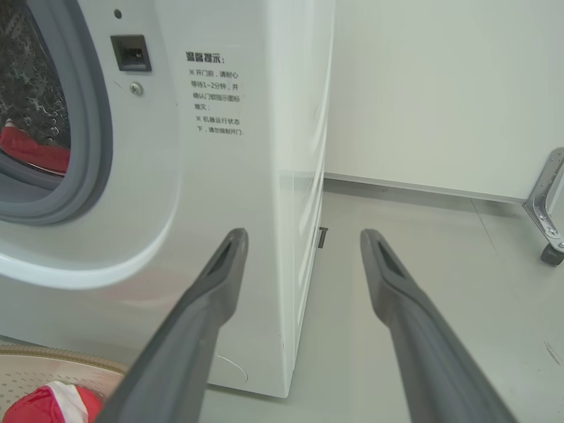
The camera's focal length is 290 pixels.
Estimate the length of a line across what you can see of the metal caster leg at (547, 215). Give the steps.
True size ≈ 22.9 cm
Endpoints: (545, 166), (549, 263)
Size in pixels = √((549 − 545)² + (263 − 166)²) = 97 px
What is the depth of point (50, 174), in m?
0.329
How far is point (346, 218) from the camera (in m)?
0.783
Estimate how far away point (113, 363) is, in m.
0.327
